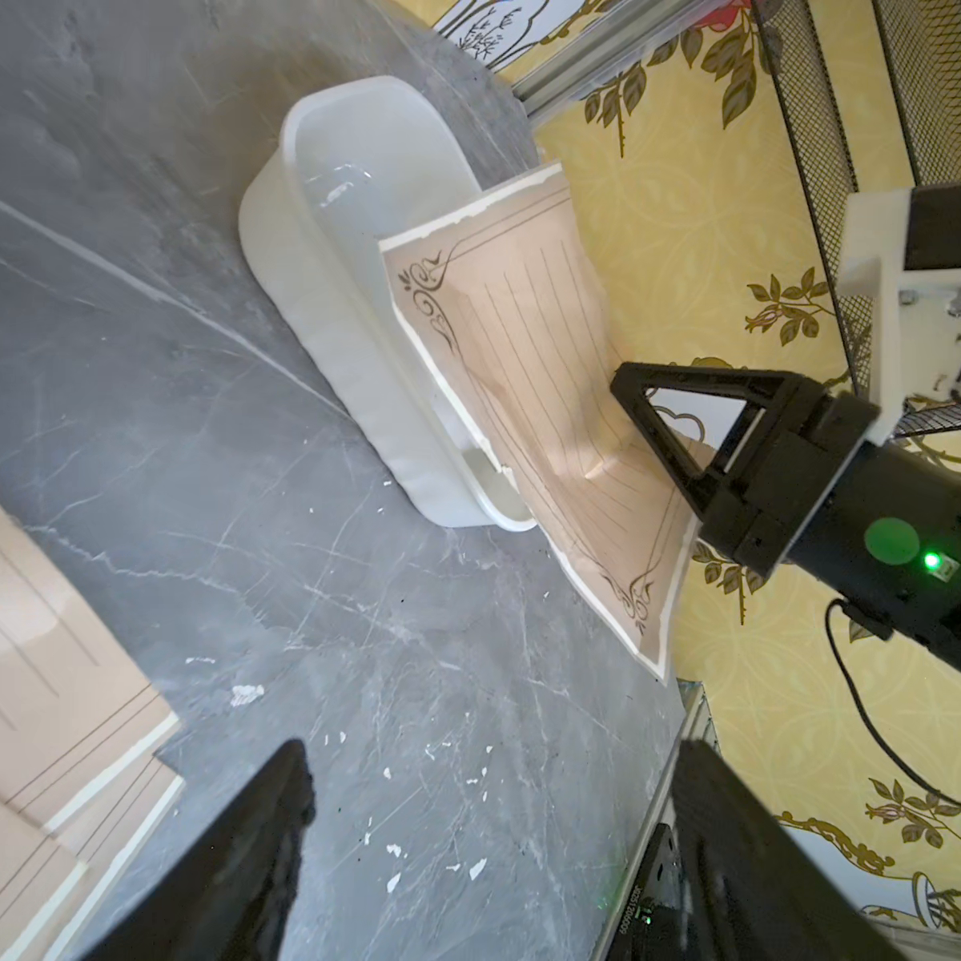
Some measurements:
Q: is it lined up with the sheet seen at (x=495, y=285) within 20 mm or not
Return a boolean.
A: false
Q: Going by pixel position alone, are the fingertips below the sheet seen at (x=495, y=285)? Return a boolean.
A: true
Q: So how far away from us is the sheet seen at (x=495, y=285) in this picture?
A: roughly 240 mm
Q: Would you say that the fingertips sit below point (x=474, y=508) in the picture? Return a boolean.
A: true
